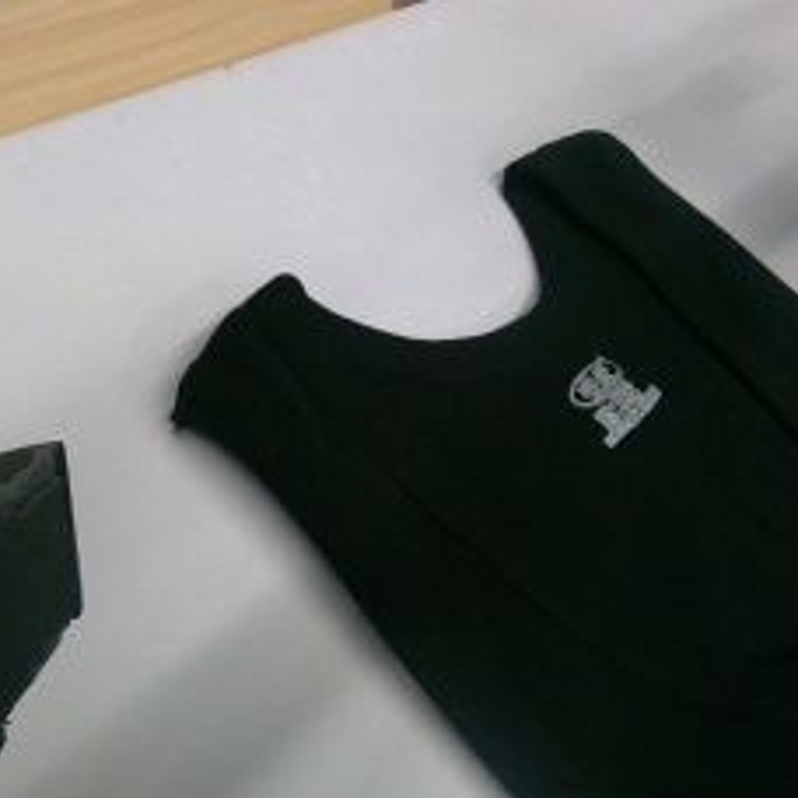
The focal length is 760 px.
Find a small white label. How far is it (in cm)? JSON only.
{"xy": [614, 400], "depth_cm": 23.3}
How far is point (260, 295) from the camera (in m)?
0.211
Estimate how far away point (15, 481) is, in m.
0.080
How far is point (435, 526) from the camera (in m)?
0.192
